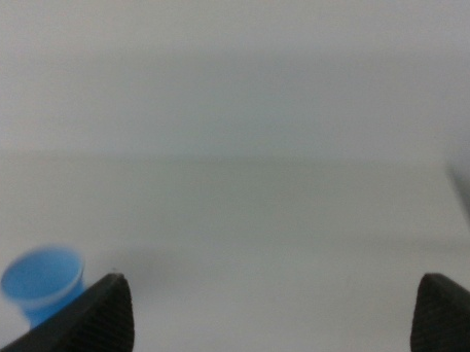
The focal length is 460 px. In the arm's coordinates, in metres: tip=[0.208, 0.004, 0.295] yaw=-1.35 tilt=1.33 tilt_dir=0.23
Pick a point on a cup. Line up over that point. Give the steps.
Cup: at (43, 283)
Where the gripper would land: below the image
Error right in the image ≈ -0.201 m
Error up in the image ≈ 0.226 m
Image right, in the arm's axes = (cos(yaw), sin(yaw)) = (cos(-1.35), sin(-1.35)) = (0.219, -0.976)
Image up, in the arm's axes = (-sin(yaw), cos(yaw)) = (0.976, 0.219)
Move = error right * image right + error up * image up = -0.201 * (0.219, -0.976) + 0.226 * (0.976, 0.219) = (0.177, 0.246) m
Target = tip + move = (0.208, 0.004) + (0.177, 0.246) = (0.385, 0.250) m
Distance to move = sqrt(0.177^2 + 0.246^2) = 0.303 m
Lined up already (within 0.02 m)? 0.303 >= 0.02, so no
